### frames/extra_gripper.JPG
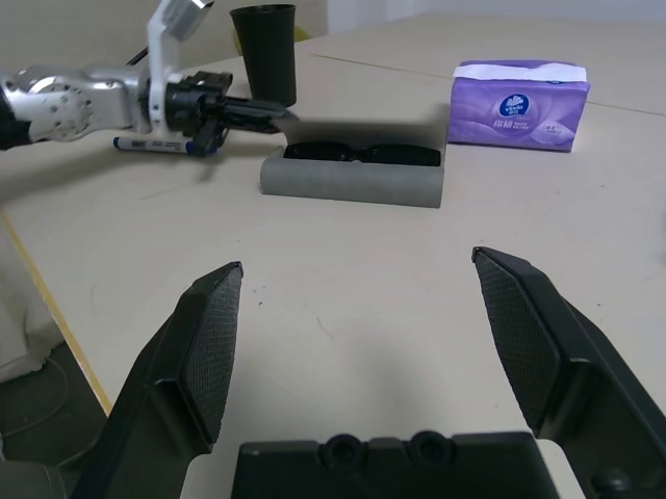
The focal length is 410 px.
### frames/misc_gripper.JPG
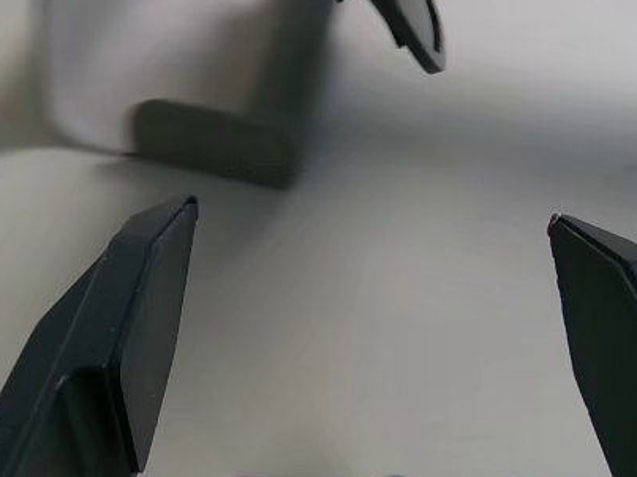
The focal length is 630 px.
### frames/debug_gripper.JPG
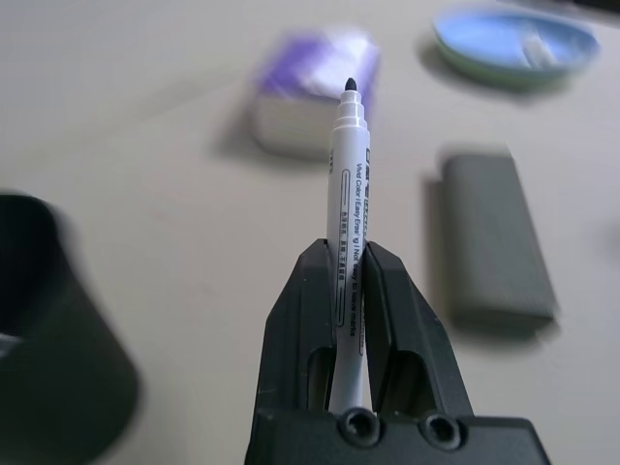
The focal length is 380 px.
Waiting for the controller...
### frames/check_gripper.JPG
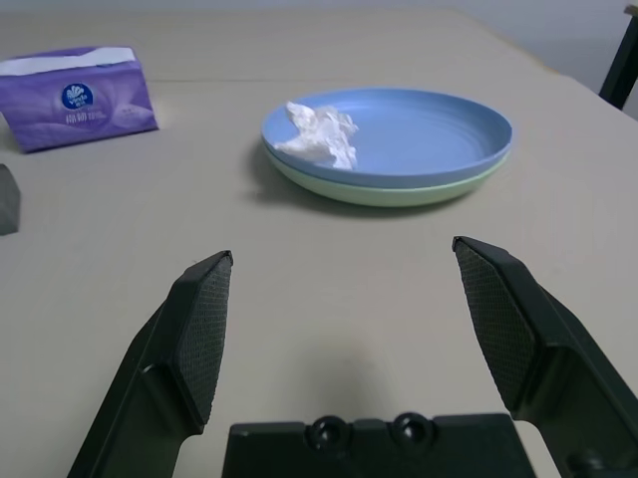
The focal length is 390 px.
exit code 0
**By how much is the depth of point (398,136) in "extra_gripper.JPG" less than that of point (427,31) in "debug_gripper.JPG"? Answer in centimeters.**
15.8 cm

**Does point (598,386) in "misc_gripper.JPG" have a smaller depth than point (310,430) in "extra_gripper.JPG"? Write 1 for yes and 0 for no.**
1

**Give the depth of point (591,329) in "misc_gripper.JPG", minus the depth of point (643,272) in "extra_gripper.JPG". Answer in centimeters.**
-14.7 cm

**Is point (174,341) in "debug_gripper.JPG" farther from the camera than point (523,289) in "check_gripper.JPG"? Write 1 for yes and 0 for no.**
1

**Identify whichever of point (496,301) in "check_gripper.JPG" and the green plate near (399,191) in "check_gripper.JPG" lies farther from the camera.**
the green plate near (399,191) in "check_gripper.JPG"

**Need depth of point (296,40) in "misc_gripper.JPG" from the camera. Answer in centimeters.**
approx. 25.0 cm

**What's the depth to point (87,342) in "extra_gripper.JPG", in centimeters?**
approx. 22.9 cm

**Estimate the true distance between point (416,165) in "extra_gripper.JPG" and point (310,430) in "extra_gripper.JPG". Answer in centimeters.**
approx. 22.4 cm

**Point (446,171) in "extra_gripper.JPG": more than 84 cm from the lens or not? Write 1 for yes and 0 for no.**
0

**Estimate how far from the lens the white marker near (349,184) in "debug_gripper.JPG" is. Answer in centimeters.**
approx. 11.6 cm

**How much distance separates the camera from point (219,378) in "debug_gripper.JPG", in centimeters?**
approx. 20.6 cm

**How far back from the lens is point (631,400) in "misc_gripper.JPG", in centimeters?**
approx. 9.2 cm

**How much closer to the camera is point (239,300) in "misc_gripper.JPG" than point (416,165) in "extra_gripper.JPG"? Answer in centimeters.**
13.8 cm

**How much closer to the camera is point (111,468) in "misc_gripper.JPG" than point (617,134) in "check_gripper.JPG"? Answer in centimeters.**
26.6 cm

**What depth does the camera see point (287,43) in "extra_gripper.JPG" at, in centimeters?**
approx. 50.4 cm

